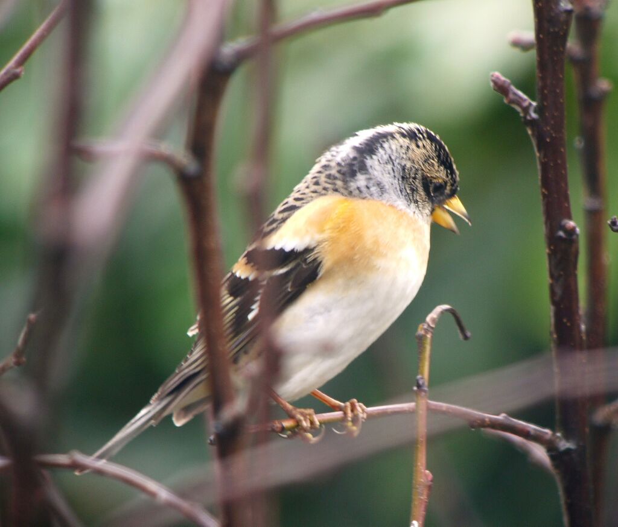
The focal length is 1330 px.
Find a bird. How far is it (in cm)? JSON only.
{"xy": [325, 271], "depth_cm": 43.5}
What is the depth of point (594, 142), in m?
0.353
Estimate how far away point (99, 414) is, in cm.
58.8
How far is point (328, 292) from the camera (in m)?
0.430
